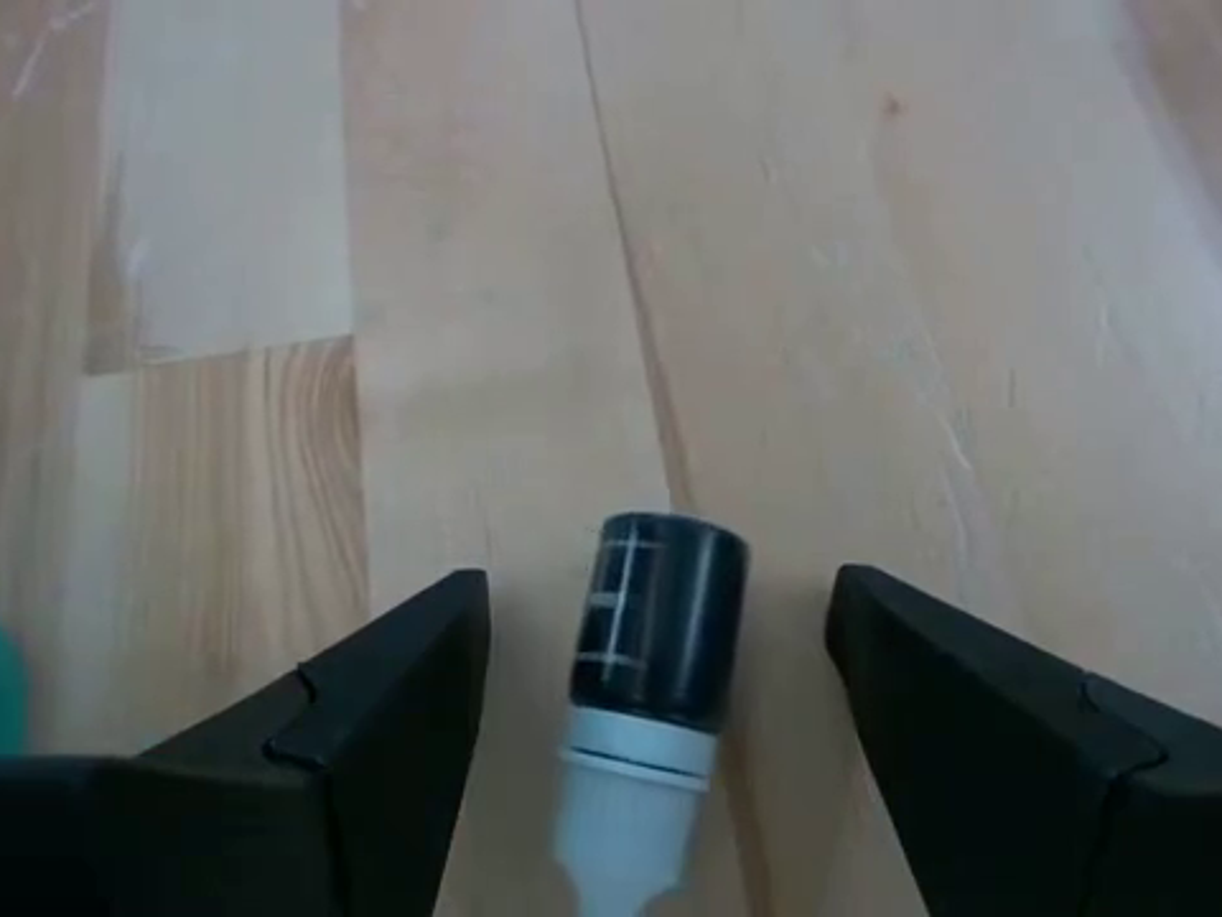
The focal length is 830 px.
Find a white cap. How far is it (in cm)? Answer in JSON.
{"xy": [602, 803], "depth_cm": 8.8}
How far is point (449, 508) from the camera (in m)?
0.10
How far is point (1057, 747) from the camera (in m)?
0.06
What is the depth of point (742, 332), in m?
0.11
